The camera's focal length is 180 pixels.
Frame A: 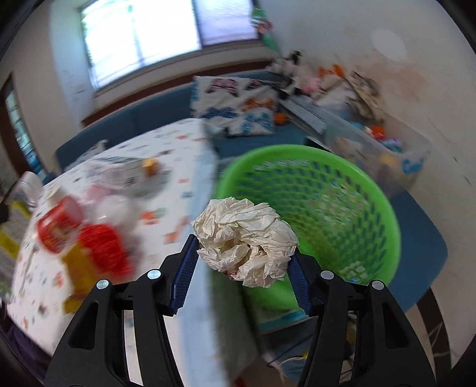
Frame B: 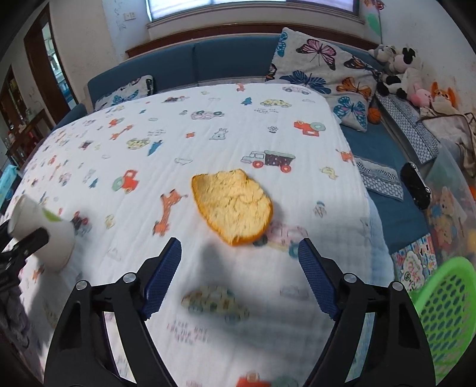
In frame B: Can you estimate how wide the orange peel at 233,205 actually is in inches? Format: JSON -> {"result_in": 2.1}
